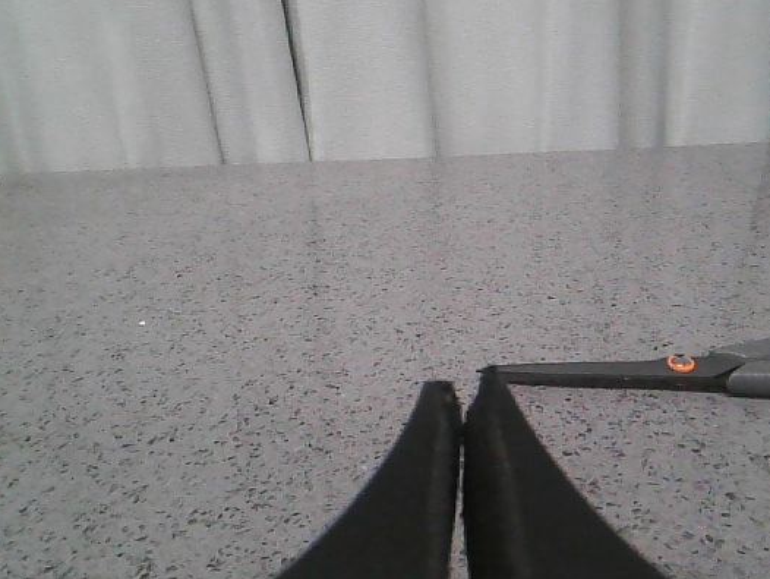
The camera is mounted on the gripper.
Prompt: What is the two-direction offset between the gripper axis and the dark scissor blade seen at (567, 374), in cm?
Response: 4.4 to the right / 8.6 down

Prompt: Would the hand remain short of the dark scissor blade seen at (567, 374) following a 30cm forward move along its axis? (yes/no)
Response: No

